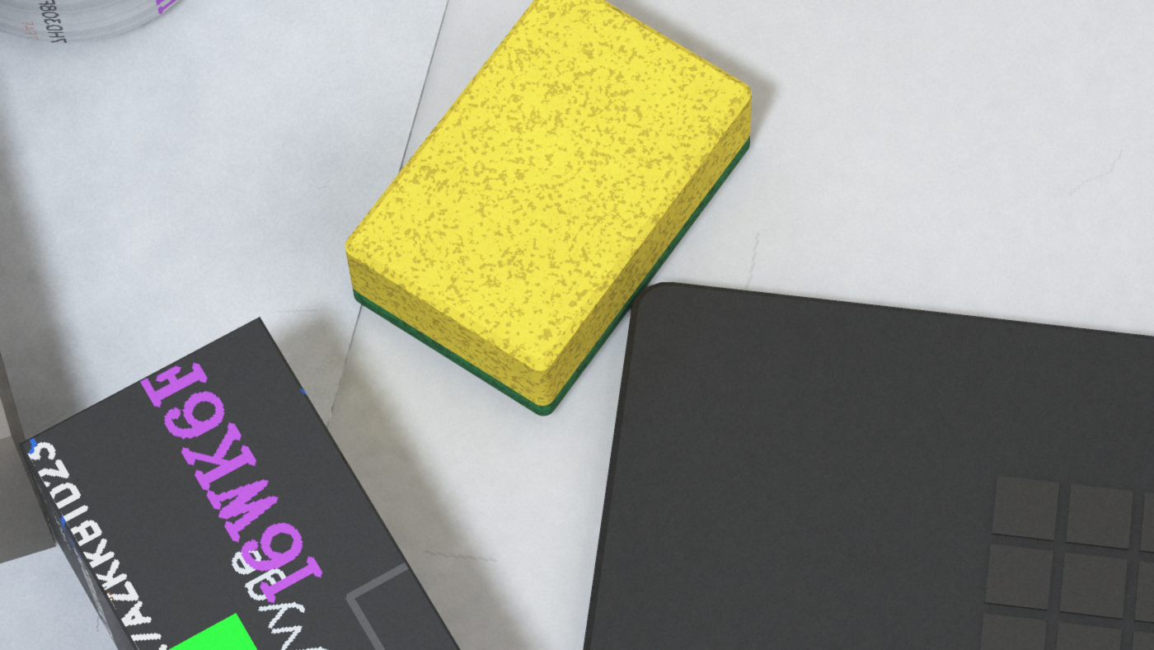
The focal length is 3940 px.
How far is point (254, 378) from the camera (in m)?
0.967
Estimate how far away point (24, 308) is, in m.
1.052
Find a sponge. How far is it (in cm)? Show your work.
Pixel: (550, 196)
Endpoints: (433, 348), (665, 36)
Apparent size = √((665 - 433)² + (348 - 36)²) = 389 px
Physical size ≈ 10.3 cm
Depth = focal length × physical size / apparent size = 3940 × 10.3 / 389 = 104.3 cm
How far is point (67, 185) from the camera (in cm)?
106.7
